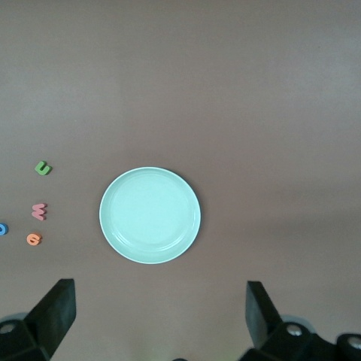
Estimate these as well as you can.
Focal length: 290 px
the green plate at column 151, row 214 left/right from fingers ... 4.8 cm to the left
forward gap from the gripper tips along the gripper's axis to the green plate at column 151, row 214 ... 42.6 cm
